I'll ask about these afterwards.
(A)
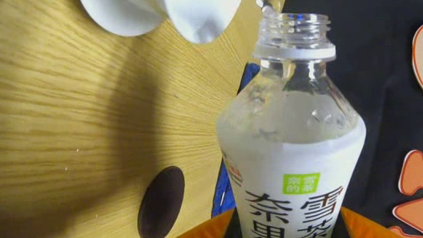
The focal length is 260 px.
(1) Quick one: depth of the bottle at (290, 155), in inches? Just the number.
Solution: 3
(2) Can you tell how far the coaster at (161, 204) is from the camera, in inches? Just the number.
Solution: 9
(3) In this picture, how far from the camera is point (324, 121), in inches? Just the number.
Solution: 3
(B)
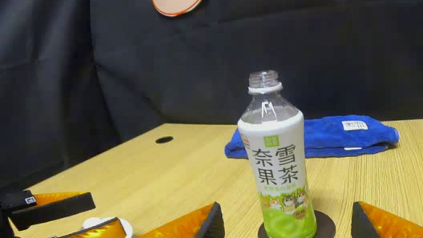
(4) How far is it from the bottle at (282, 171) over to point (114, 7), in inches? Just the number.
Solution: 38
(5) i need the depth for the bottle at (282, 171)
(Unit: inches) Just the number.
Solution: 8
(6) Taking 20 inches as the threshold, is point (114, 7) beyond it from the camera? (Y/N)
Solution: Y
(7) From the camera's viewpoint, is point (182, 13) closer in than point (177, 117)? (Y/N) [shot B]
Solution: Y
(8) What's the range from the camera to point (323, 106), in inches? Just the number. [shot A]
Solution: 3
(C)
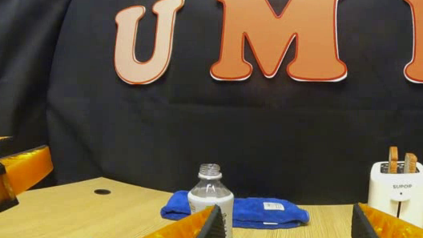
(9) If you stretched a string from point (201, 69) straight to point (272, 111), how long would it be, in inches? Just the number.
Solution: 10
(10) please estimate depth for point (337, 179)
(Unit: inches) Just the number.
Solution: 23
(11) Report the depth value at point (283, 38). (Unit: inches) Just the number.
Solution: 24
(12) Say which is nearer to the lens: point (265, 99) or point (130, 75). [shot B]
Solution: point (265, 99)
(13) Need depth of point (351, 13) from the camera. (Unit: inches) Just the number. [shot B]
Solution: 16
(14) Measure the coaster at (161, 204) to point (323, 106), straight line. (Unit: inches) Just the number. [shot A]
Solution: 8
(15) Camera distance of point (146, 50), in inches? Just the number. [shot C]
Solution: 32
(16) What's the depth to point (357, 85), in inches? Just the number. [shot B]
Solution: 19
